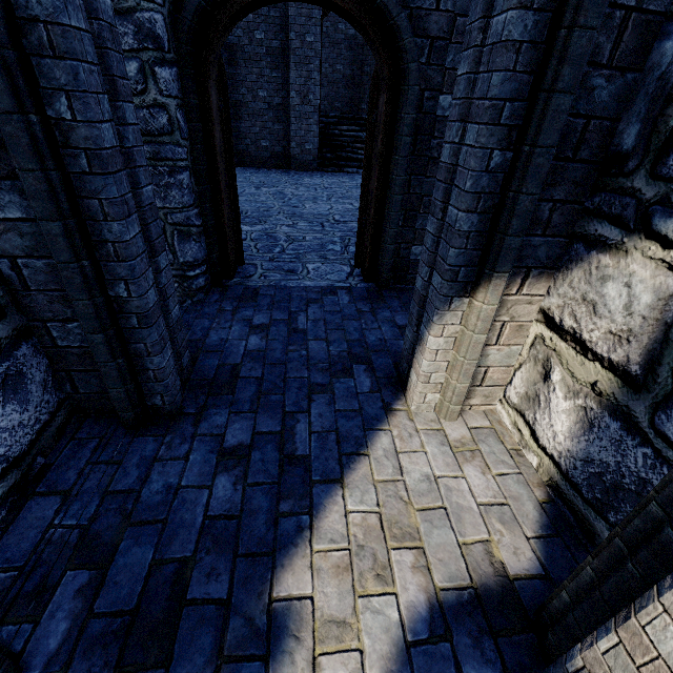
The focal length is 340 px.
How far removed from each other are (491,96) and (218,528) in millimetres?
2415

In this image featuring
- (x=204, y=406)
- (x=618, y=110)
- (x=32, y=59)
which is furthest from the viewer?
(x=204, y=406)

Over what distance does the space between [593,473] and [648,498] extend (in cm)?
81

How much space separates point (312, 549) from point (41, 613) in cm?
114

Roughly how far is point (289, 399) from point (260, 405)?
8.7 inches

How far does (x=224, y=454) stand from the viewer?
82.3 inches

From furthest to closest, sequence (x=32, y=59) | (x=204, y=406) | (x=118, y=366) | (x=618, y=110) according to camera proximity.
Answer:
(x=204, y=406) > (x=118, y=366) > (x=618, y=110) > (x=32, y=59)

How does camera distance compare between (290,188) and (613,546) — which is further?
(290,188)

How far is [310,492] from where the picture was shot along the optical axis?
6.28ft

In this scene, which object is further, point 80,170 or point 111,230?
point 111,230

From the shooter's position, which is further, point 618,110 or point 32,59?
point 618,110

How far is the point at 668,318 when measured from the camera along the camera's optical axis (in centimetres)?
135

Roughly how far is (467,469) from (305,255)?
3900 mm

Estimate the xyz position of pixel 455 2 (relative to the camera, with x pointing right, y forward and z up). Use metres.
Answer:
(1.04, 2.94, 2.91)

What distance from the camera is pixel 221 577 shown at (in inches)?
60.6

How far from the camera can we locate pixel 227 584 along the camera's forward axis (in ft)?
4.99

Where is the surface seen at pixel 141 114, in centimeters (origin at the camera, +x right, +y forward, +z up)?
(-164, 283, 187)

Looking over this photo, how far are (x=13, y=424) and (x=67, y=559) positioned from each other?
752mm

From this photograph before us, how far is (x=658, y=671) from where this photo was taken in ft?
2.62

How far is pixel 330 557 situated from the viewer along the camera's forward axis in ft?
5.37

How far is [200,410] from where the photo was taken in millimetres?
2383

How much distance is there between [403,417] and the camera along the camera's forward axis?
2.44 meters

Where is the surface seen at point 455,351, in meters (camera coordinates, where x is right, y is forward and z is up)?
(0.78, 2.19, -0.10)
